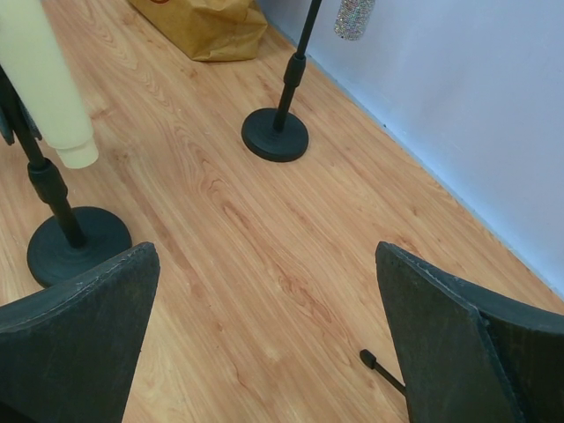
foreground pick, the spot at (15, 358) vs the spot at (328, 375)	the spot at (15, 358)
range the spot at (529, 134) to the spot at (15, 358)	24.9 in
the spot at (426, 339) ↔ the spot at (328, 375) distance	13.7 in
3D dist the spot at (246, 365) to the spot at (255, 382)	0.8 in
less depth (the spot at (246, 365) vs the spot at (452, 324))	the spot at (452, 324)
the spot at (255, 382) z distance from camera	15.7 in
